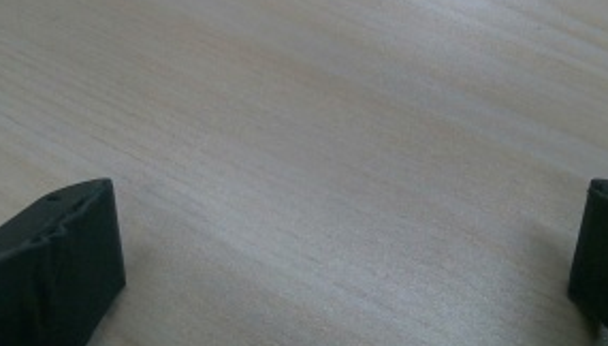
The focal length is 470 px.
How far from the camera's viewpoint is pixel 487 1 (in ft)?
0.452

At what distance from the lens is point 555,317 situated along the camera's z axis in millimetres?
102

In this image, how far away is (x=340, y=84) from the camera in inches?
4.98

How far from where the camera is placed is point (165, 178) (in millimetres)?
116

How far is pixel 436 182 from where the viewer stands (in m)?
0.115

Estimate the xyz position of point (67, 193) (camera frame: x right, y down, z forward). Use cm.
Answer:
(-4.0, 0.3, 7.8)

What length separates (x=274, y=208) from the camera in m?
0.113

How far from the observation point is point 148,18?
0.446 ft

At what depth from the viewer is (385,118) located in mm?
122

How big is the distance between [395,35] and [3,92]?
111 millimetres

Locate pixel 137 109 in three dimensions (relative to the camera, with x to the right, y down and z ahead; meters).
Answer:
(-0.044, -0.017, 0.123)

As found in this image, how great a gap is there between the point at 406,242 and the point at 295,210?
2.7 cm

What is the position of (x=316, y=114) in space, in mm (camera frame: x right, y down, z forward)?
(3, -16, 123)

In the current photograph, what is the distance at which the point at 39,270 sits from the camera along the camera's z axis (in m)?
0.064

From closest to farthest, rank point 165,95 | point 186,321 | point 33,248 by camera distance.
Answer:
1. point 33,248
2. point 186,321
3. point 165,95

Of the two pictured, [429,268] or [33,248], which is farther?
[429,268]

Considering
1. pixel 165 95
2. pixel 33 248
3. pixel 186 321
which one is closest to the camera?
pixel 33 248

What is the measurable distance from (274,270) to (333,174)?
0.091 ft

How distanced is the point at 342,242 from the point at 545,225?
49 millimetres

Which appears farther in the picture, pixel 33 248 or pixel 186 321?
pixel 186 321

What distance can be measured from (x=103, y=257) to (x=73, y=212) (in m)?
0.011

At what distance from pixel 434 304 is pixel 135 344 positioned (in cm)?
6.6
